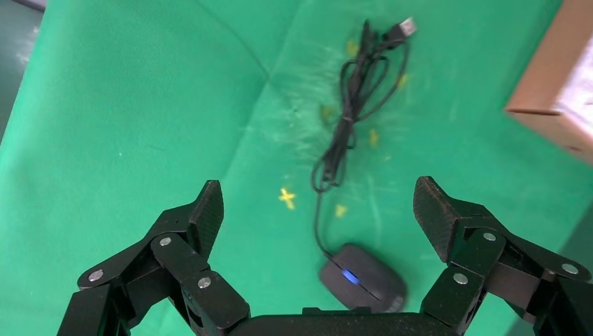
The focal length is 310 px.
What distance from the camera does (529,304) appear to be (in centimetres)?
9.5

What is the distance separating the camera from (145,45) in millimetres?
223

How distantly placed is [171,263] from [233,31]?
19.9cm

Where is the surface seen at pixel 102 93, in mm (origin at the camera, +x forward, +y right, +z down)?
(224, -145, -58)

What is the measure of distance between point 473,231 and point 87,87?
0.846 feet

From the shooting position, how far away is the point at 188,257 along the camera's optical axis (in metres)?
0.092

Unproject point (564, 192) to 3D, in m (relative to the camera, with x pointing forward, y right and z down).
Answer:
(0.379, 0.334, 0.027)

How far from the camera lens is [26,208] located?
0.233 m

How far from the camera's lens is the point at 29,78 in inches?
8.38

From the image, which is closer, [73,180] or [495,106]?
[73,180]

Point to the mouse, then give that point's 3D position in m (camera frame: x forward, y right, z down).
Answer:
[364,277], at (0.315, 0.069, 0.110)

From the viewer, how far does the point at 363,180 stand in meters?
0.302

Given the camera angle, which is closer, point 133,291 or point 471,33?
point 133,291

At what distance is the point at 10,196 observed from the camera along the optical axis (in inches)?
8.99

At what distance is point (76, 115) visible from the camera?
22.4 cm

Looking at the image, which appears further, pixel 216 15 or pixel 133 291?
pixel 216 15

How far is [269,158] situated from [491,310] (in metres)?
0.376

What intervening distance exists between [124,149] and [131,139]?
1.0cm
